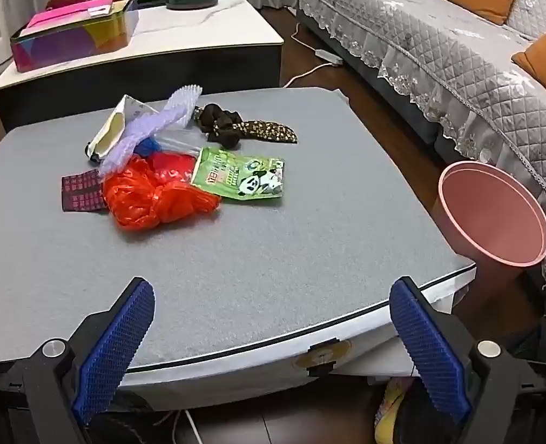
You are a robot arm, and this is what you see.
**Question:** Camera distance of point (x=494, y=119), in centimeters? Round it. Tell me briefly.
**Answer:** The distance from the camera to point (x=494, y=119) is 66 centimeters.

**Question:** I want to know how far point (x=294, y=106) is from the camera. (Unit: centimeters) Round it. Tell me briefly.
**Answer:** From where the picture was taken, point (x=294, y=106) is about 58 centimeters away.

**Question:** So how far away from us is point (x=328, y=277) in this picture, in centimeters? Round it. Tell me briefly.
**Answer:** Along the camera's viewing axis, point (x=328, y=277) is 36 centimeters out.

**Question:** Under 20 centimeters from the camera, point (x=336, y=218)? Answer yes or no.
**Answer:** No

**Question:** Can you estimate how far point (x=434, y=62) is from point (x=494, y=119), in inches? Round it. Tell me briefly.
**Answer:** The vector from point (x=494, y=119) to point (x=434, y=62) has a length of 11 inches.

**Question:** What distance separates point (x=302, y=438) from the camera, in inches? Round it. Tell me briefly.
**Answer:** The distance between the lens and point (x=302, y=438) is 19 inches.

